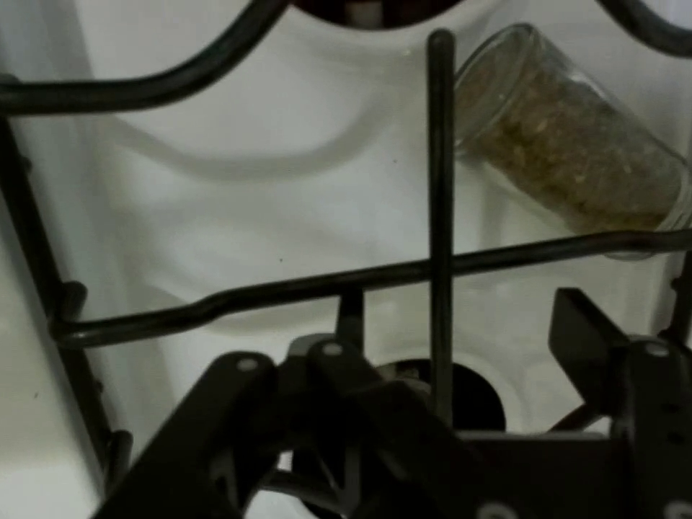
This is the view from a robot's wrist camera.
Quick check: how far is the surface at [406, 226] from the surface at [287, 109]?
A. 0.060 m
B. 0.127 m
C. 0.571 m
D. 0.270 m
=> A.
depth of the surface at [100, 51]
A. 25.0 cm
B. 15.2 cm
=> B.
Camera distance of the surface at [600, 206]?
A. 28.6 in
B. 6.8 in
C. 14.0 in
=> B.
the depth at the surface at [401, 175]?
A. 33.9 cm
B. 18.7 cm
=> B.
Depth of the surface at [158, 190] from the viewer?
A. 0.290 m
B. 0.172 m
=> B.
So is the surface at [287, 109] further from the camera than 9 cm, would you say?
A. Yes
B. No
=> A.
